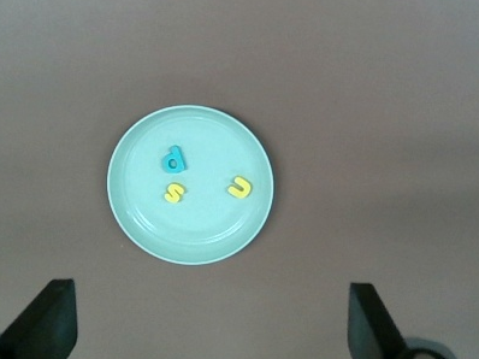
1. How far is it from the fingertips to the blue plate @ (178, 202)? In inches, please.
16.7
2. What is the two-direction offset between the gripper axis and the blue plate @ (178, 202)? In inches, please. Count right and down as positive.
-2.8, 3.4
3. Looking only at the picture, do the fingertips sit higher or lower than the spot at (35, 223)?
lower
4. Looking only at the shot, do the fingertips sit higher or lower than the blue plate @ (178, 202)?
lower
